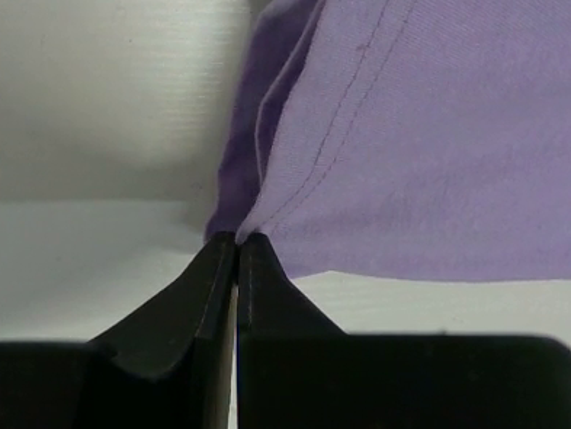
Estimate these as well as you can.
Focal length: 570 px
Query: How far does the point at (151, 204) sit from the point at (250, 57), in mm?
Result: Around 50 mm
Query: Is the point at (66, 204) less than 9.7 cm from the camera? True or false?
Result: False
